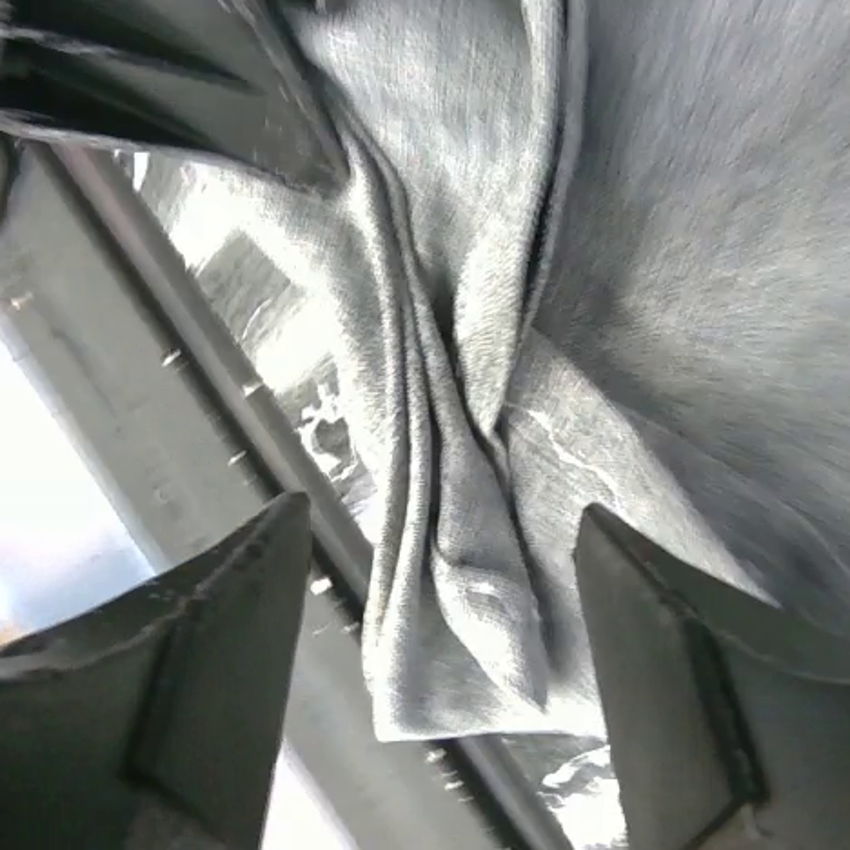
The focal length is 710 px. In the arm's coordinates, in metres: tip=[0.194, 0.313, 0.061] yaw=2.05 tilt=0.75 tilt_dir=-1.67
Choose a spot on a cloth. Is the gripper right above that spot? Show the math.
Cloth: pixel (660, 258)
Spot straight below the gripper: (547, 430)
Gap right in the picture ≈ 0.019 m
Gap up in the picture ≈ 0.044 m
Picture right, in the arm's axes = (cos(yaw), sin(yaw)) = (cos(2.05), sin(2.05)) = (-0.461, 0.887)
Picture up, in the arm's axes = (-sin(yaw), cos(yaw)) = (-0.887, -0.461)
Move = gap right × picture right + gap up × picture up = 0.019 × (-0.461, 0.887) + 0.044 × (-0.887, -0.461) = (-0.048, -0.003) m
Goal = tip + move = (0.194, 0.313) + (-0.048, -0.003) = (0.146, 0.310) m
Distance to move = √((-0.048)² + (-0.003)²) = 0.048 m
Lined up (within 0.02 m)? 0.048 ≥ 0.02, so no
